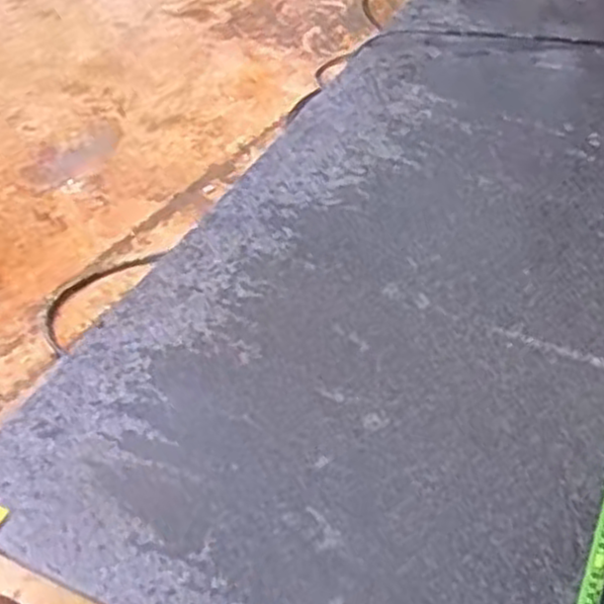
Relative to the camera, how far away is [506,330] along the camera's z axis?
2.742 ft

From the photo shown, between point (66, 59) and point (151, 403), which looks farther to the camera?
point (66, 59)

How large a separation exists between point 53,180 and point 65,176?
2.1 centimetres

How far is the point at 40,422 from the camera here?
0.777 meters

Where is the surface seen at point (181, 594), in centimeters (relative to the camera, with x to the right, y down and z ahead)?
(-10.1, 24.6, 64.7)

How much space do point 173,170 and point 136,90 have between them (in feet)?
0.882

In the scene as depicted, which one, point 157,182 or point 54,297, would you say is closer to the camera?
point 54,297

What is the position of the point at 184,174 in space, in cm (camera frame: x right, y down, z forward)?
(-20.9, -22.9, 140.0)

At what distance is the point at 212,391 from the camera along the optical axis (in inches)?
31.30

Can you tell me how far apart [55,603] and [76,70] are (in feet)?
3.693

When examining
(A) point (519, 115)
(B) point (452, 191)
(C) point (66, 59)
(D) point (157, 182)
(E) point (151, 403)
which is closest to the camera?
(E) point (151, 403)

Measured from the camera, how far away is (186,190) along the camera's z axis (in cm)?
136.4

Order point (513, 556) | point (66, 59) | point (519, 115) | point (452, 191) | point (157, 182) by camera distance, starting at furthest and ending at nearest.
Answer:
point (66, 59), point (157, 182), point (519, 115), point (452, 191), point (513, 556)

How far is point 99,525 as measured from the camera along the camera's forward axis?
27.33 inches

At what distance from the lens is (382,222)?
0.972 metres

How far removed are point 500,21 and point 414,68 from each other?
239 mm

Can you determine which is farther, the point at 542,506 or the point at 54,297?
the point at 54,297

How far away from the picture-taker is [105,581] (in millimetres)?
660

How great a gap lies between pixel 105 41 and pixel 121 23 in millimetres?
111

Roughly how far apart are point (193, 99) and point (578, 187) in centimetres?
85.1

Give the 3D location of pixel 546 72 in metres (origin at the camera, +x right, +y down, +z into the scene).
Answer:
(0.404, -0.380, 1.239)

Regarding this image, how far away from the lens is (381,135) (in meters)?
1.111

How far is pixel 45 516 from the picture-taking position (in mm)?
704
